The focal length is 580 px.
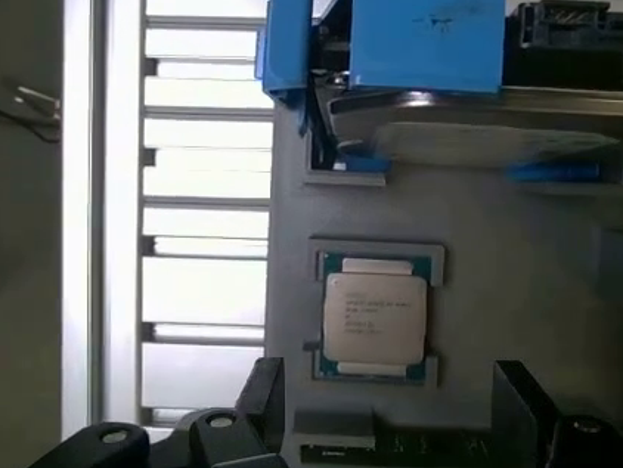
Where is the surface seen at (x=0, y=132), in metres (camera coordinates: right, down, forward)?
(-0.584, -0.192, 1.108)

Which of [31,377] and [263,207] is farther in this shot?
[31,377]

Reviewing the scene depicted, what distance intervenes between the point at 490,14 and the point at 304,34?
3.1 centimetres

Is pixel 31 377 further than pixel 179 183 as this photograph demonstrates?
Yes

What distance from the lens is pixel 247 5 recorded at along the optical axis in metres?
0.26

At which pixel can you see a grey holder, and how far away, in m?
[505, 234], 0.248 m

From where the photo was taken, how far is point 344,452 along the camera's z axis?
0.24 metres

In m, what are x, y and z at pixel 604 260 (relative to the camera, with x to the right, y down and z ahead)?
(0.124, 0.011, 0.241)

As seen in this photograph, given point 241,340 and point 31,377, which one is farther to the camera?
point 31,377

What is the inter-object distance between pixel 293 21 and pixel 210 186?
178 millimetres

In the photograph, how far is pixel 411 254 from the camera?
0.24 meters

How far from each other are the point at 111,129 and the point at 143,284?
0.07m

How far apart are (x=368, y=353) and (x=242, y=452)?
6.07 inches

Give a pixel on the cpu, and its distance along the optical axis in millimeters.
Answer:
(372, 310), 241 millimeters

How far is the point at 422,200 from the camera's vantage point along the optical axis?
0.25 m

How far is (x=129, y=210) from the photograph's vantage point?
267 millimetres

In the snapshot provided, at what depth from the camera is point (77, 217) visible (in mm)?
266

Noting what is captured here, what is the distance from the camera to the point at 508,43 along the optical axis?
101 mm

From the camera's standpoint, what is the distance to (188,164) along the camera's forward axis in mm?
264
